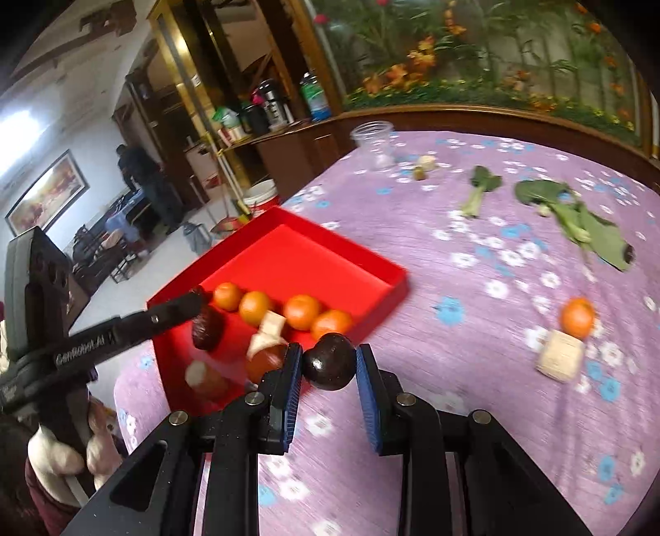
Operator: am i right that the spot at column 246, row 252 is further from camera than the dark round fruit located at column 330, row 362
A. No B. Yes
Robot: B.
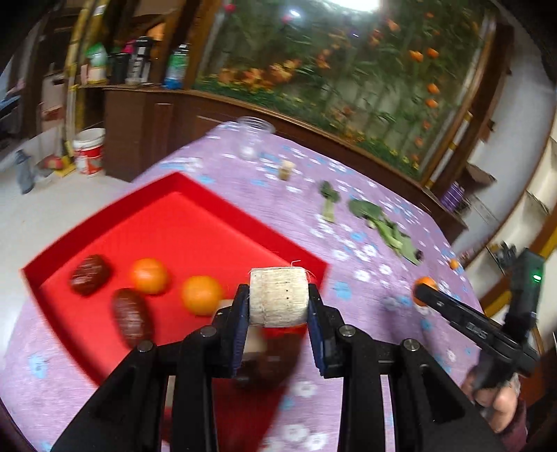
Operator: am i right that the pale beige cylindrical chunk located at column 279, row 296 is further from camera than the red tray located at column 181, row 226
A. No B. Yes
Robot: A.
